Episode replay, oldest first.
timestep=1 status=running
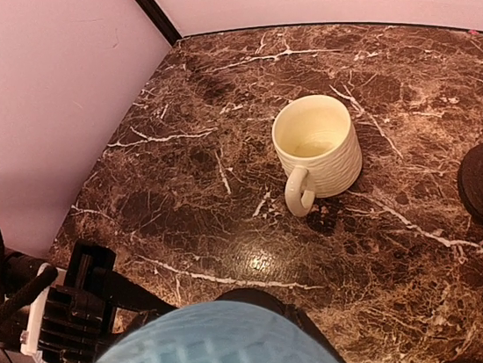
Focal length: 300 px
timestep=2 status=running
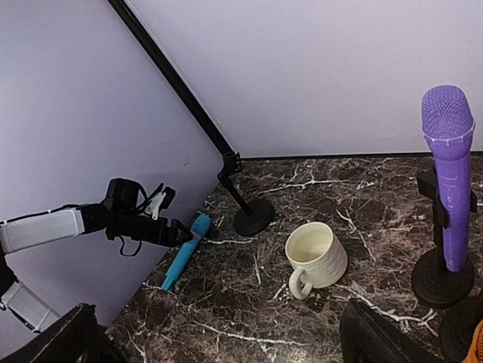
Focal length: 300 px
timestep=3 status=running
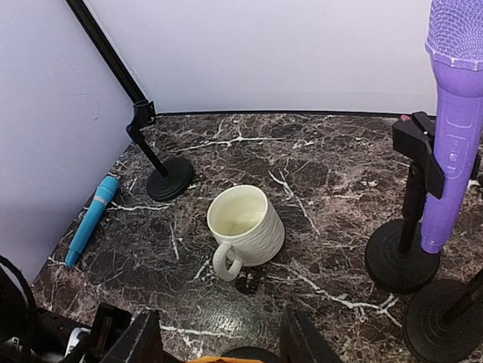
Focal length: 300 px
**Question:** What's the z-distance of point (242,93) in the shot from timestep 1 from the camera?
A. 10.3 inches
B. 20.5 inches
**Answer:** B. 20.5 inches

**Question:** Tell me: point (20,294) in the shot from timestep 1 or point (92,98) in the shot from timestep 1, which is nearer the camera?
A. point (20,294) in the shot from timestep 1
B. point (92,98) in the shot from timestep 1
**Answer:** A. point (20,294) in the shot from timestep 1

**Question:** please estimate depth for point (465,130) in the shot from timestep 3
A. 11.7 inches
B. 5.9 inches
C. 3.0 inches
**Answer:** B. 5.9 inches

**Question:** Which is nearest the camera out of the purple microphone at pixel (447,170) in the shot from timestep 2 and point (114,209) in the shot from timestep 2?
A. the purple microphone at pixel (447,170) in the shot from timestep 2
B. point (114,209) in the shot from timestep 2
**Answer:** A. the purple microphone at pixel (447,170) in the shot from timestep 2

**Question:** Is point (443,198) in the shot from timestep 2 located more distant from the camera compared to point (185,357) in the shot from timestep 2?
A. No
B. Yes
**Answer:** A. No

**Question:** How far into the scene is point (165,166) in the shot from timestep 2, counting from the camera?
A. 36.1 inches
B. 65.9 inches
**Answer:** A. 36.1 inches

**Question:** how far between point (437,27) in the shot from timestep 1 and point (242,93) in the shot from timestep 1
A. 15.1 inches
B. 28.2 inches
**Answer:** A. 15.1 inches

